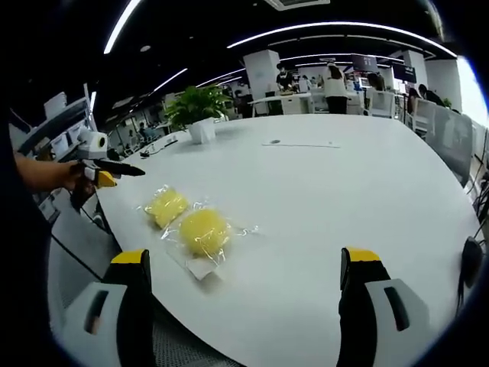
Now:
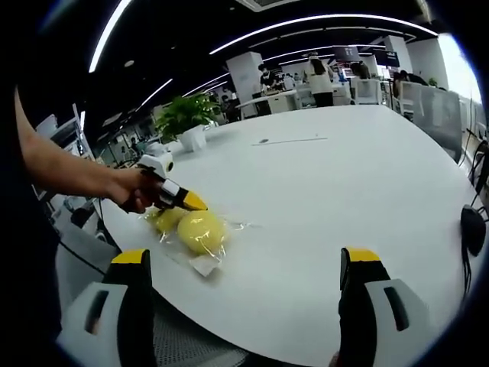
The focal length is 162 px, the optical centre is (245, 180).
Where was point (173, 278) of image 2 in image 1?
[168, 277]
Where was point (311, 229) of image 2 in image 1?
[316, 243]
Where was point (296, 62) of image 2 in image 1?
[314, 65]
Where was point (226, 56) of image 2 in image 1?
[244, 51]
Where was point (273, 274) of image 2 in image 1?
[272, 285]
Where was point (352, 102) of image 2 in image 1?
[365, 113]
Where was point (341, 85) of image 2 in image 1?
[355, 93]
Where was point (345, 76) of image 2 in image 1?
[361, 86]
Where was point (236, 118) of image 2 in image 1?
[247, 115]
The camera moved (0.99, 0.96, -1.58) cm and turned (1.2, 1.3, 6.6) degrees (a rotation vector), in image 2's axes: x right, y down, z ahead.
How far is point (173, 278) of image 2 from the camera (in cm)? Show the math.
In image 1: (168, 277)
Lens distortion: too large to triangulate
Estimated depth ≈ 21.5 cm
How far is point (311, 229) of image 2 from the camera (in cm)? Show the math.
In image 1: (316, 243)
Lens distortion: too large to triangulate
Estimated depth ≈ 22.5 cm
